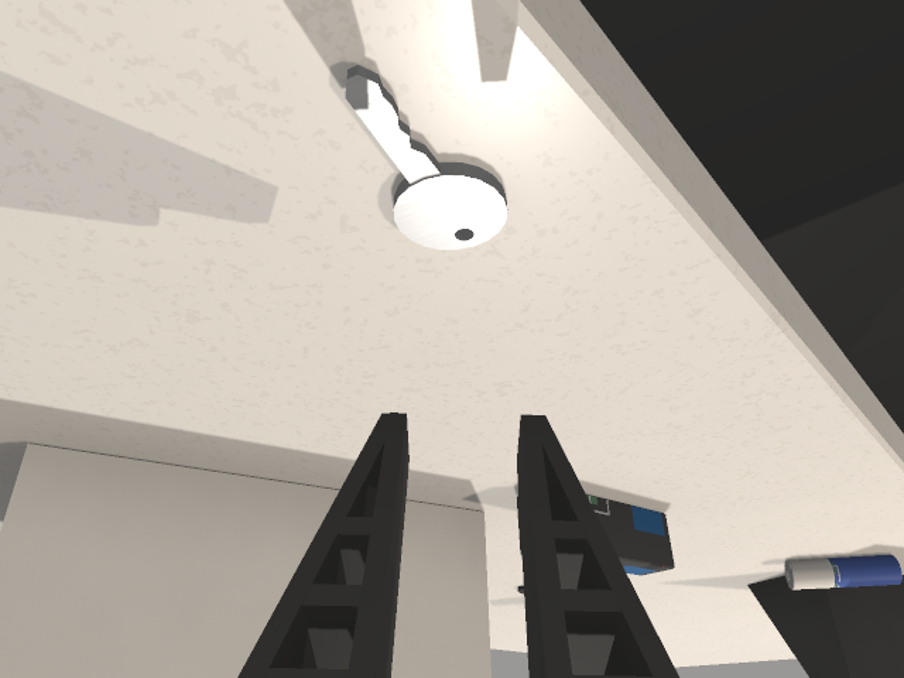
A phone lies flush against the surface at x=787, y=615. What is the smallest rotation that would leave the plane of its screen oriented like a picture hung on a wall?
Around 0°.
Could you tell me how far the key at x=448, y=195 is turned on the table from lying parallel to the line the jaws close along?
Around 74°.
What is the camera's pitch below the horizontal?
Around 30°.
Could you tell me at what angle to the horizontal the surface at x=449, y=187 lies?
Around 0°.
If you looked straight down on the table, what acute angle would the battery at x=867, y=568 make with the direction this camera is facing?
Around 80°.
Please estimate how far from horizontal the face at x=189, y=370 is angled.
Around 0°.
